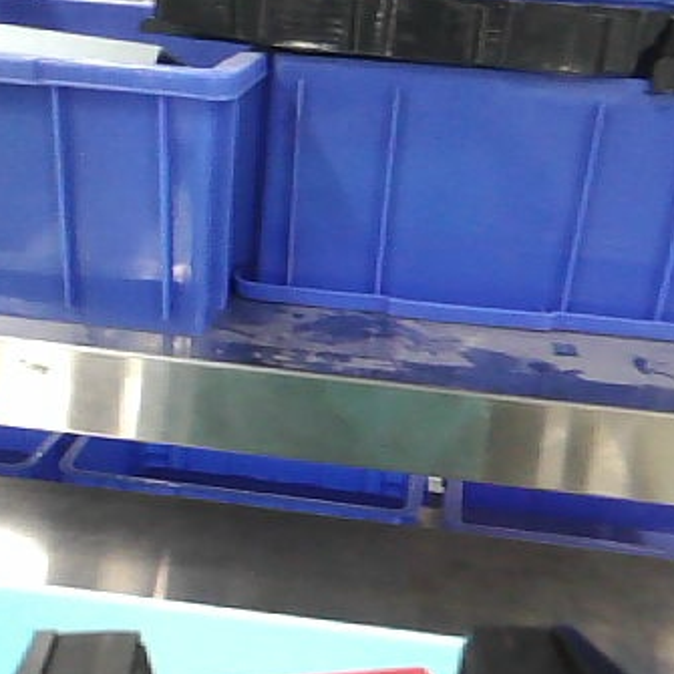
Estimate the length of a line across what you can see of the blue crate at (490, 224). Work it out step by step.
Real size ~ 17.0 cm
Edges: (483, 322), (503, 73)
Size in the image = sqrt((503 - 483)**2 + (322 - 73)**2) = 250 px
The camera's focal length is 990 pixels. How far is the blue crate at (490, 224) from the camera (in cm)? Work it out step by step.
Distance from the camera = focal length * real size / size in the image = 990 * 17.0 / 250 = 67.3 cm
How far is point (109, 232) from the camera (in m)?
0.642
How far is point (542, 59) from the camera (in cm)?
66.6
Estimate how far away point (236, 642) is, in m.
0.383
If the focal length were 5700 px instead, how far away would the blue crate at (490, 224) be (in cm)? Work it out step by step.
Distance from the camera = focal length * real size / size in the image = 5700 * 17.0 / 250 = 387.6 cm
